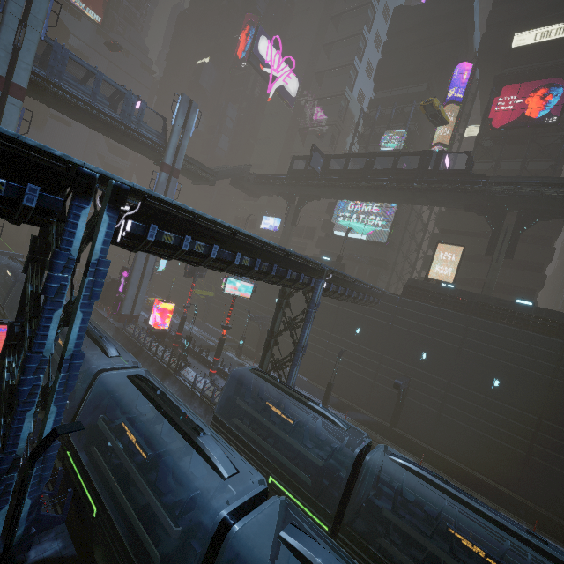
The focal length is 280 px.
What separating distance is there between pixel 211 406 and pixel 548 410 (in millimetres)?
24827

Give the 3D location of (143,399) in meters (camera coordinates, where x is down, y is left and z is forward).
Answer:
(5.07, 5.98, 12.16)

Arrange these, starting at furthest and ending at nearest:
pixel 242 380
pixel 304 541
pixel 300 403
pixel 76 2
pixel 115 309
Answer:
pixel 76 2 → pixel 115 309 → pixel 242 380 → pixel 300 403 → pixel 304 541

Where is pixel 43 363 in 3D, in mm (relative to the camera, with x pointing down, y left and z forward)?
(2337, 6835, 8086)

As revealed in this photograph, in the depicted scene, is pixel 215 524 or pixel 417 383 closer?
pixel 215 524

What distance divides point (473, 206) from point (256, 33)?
162 ft

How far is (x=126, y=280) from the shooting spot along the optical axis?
34.6m

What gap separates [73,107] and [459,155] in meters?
86.1

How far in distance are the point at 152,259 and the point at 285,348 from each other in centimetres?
1943

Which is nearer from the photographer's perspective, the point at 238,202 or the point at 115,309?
the point at 115,309

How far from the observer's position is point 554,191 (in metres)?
23.0

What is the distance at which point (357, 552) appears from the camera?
10594 millimetres

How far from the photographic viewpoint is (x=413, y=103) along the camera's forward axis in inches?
1561

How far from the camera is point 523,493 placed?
68.6ft

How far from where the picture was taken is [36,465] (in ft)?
28.1

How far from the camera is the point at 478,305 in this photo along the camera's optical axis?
24.5 m

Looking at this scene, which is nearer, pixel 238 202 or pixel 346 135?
pixel 346 135

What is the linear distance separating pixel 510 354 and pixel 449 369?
15.1 ft

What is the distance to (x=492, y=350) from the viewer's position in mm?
23109

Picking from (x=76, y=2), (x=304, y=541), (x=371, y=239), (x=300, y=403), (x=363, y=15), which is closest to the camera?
(x=304, y=541)

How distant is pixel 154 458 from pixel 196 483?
1.67 metres

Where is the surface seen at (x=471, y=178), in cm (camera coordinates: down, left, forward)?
(-972, -1783, 2647)

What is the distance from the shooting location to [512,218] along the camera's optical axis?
32.3 meters
